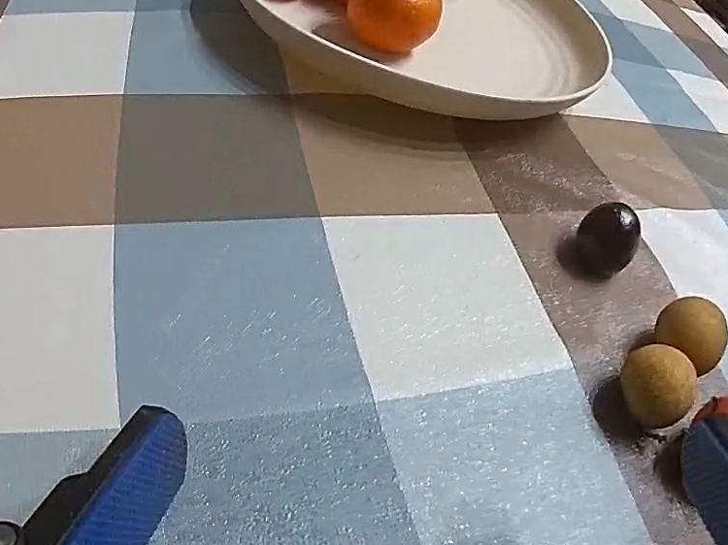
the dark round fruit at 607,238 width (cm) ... 2.6
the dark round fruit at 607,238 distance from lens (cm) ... 20.6
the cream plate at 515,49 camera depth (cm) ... 30.9
